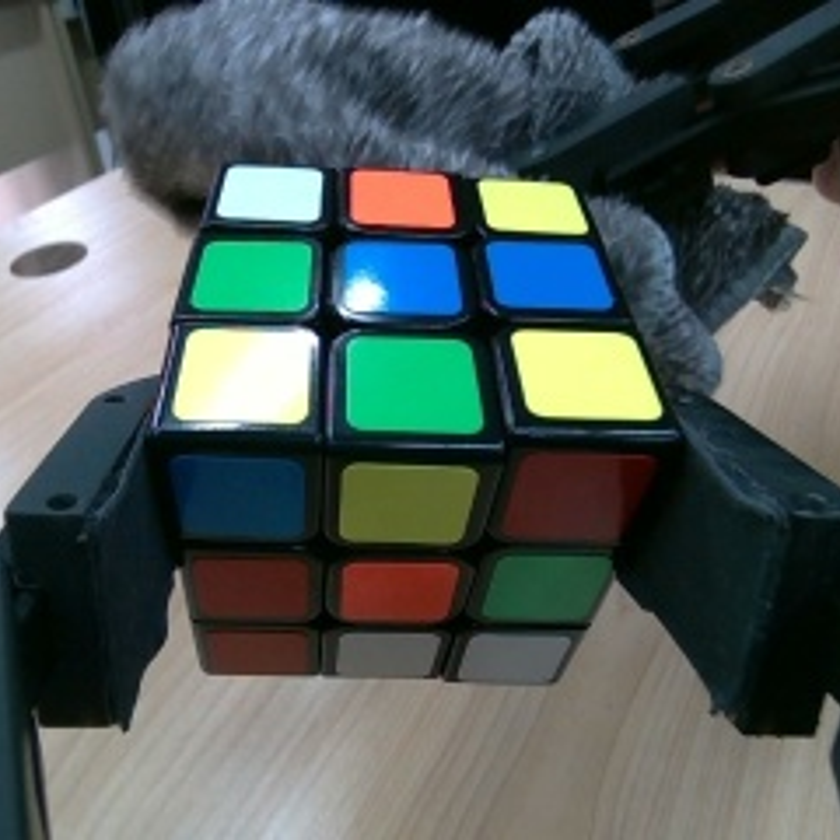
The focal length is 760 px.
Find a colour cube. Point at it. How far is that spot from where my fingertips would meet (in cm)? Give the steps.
Where the fingertips would meet: pixel (386, 463), depth ≈ 11.2 cm
Colour cube: pixel (414, 432), depth ≈ 8.2 cm
Ahead = object depth - fingertip depth = 8.2 - 11.2 = -3.0 cm
Right of the fingertips ≈ 0.0 cm
Down from the fingertips ≈ -0.5 cm
Straight-line distance = √(ahead² + right² + down²) = √((-3.0)² + 0.0² + (-0.5)²) = 3.0 cm
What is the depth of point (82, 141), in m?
1.89
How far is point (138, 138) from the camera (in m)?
0.15
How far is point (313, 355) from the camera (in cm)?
8.9
